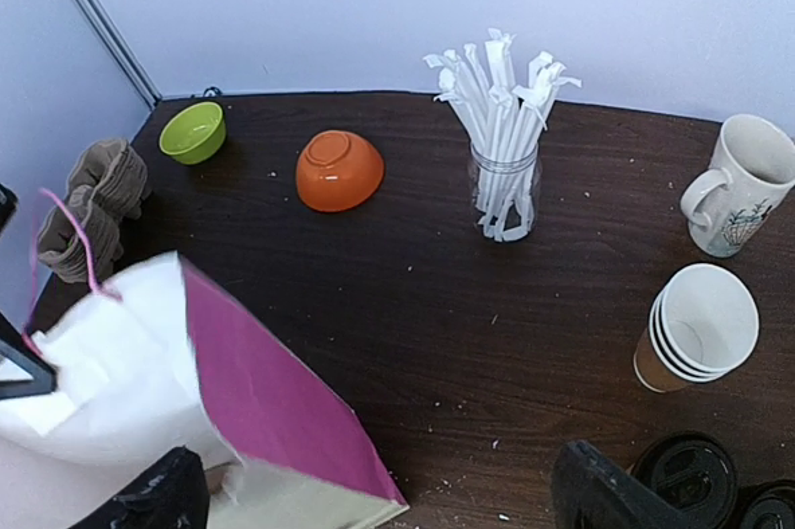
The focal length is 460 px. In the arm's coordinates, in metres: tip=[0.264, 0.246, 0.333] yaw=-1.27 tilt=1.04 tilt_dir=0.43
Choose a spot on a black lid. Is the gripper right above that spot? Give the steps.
Black lid: at (685, 467)
Where the gripper would land: (459, 502)
Offset right in the image ≈ 0.166 m
Offset up in the image ≈ -0.008 m (measured parallel to the ground, though from here the point appears above the landing spot)
Image right, in the arm's axes = (cos(yaw), sin(yaw)) = (cos(-1.27), sin(-1.27)) = (0.296, -0.955)
Image up, in the arm's axes = (-sin(yaw), cos(yaw)) = (0.955, 0.296)
Move = offset right · image right + offset up · image up = 0.166 · (0.296, -0.955) + (-0.008) · (0.955, 0.296) = (0.041, -0.161) m
Target = tip + move = (0.264, 0.246) + (0.041, -0.161) = (0.305, 0.085) m
Length of the move = √(0.041² + (-0.161)²) = 0.166 m
Lined up (within 0.02 m)? 0.166 ≥ 0.02, so no
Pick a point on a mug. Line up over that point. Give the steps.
Mug: at (728, 203)
Where the gripper would land: (459, 502)
Offset right in the image ≈ 0.293 m
Offset up in the image ≈ 0.209 m
Image right, in the arm's axes = (cos(yaw), sin(yaw)) = (cos(-1.27), sin(-1.27)) = (0.296, -0.955)
Image up, in the arm's axes = (-sin(yaw), cos(yaw)) = (0.955, 0.296)
Move = offset right · image right + offset up · image up = 0.293 · (0.296, -0.955) + 0.209 · (0.955, 0.296) = (0.286, -0.218) m
Target = tip + move = (0.264, 0.246) + (0.286, -0.218) = (0.550, 0.028) m
Length of the move = √(0.286² + (-0.218)²) = 0.360 m
Lined up already (within 0.02 m)? 0.360 ≥ 0.02, so no
